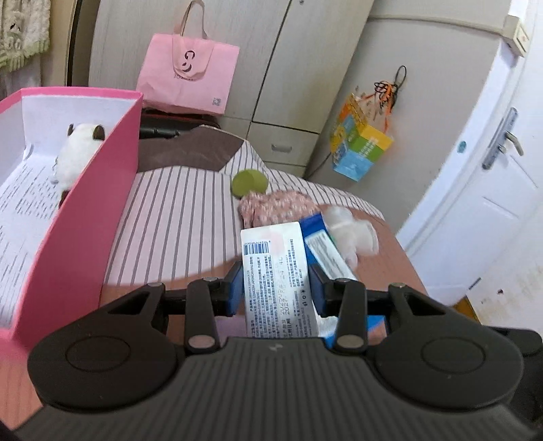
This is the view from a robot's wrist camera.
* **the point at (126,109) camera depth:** 9 inches
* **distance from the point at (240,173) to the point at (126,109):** 7 inches
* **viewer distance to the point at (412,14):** 23 inches
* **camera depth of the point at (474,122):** 18 inches
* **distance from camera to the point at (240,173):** 12 inches
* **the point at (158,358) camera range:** 2 inches
